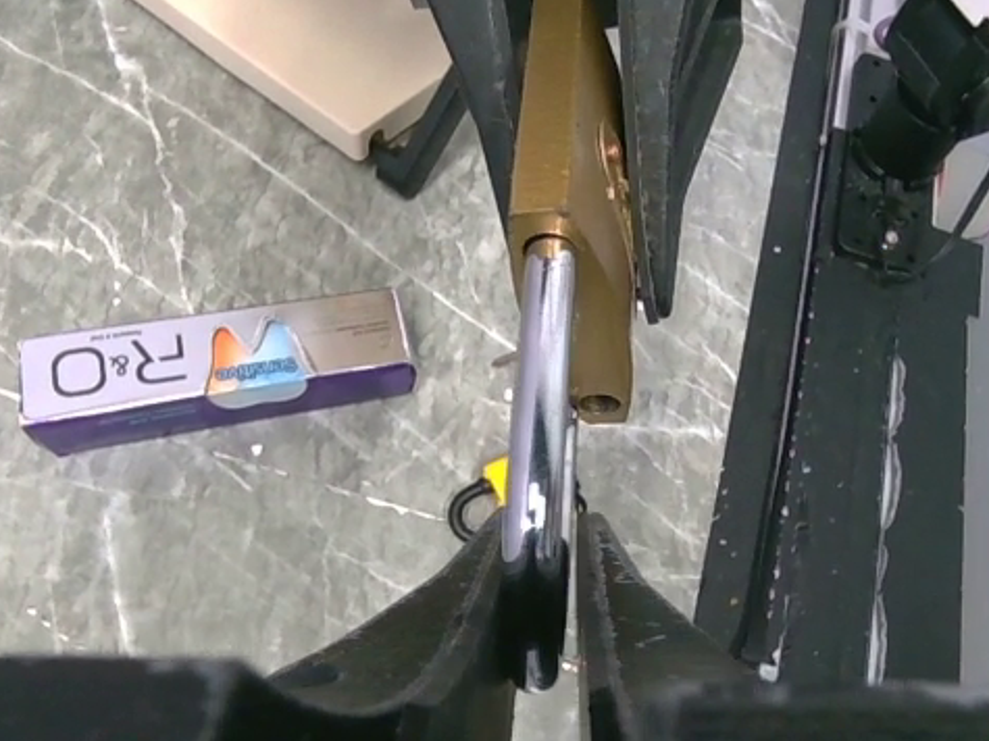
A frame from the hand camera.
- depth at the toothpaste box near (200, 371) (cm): 41.0
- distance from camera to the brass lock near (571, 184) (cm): 12.1
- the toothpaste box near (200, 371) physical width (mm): 57
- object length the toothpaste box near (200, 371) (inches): 7.3
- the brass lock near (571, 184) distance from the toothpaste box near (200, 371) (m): 0.347
